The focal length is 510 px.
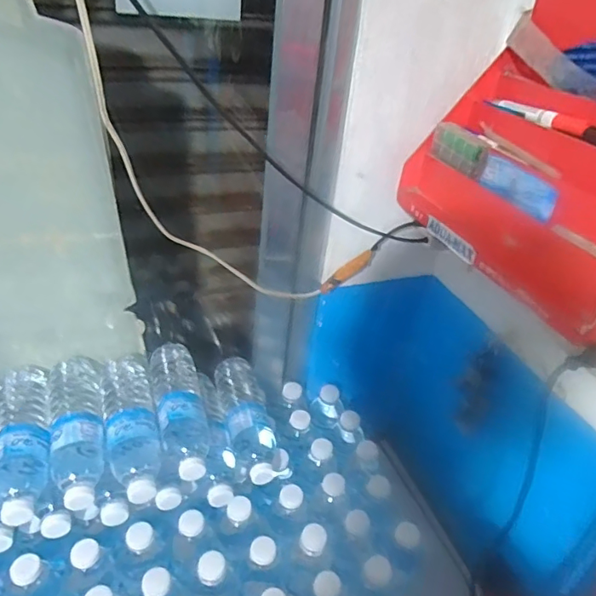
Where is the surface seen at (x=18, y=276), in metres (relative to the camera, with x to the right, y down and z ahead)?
(-0.343, -0.027, 0.630)

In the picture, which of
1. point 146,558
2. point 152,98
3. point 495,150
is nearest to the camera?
point 495,150

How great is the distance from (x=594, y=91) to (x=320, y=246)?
366mm

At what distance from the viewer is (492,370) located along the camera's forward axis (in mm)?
748

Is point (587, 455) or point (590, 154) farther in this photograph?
point (587, 455)

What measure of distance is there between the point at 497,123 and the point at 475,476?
0.546m

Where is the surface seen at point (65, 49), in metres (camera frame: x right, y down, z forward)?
(-0.231, -0.246, 0.511)

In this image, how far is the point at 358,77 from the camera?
0.602 meters

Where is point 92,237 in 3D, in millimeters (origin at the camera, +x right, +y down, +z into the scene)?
(-247, -73, 619)

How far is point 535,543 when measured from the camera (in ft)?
2.237

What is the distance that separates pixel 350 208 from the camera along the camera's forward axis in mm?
697

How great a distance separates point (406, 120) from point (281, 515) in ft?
1.799

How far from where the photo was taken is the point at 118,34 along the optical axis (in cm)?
73.5

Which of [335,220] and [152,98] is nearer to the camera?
[335,220]

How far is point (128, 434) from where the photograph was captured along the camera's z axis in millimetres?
623

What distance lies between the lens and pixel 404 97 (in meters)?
0.633

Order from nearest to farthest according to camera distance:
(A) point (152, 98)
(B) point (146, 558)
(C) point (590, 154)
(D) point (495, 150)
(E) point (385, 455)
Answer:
(C) point (590, 154)
(D) point (495, 150)
(B) point (146, 558)
(A) point (152, 98)
(E) point (385, 455)

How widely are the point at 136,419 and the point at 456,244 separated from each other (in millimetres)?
429

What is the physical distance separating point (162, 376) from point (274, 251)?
23.3 cm

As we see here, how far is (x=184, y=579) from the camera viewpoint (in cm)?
64.4

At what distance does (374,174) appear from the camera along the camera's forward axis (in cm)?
68.1

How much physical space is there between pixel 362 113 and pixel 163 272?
60.5 centimetres

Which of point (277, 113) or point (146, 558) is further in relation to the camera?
point (146, 558)
